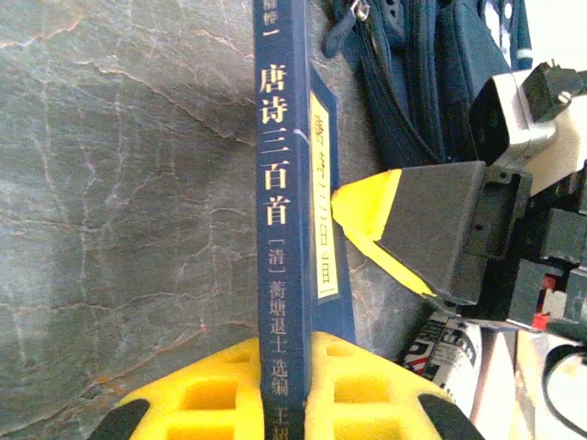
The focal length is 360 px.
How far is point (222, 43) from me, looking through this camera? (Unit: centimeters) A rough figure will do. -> 16cm
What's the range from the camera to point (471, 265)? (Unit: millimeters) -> 146mm
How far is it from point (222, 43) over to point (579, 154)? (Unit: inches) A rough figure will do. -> 7in
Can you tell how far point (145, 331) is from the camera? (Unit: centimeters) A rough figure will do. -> 12cm
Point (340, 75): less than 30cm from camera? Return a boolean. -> true
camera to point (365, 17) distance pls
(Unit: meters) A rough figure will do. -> 0.22m
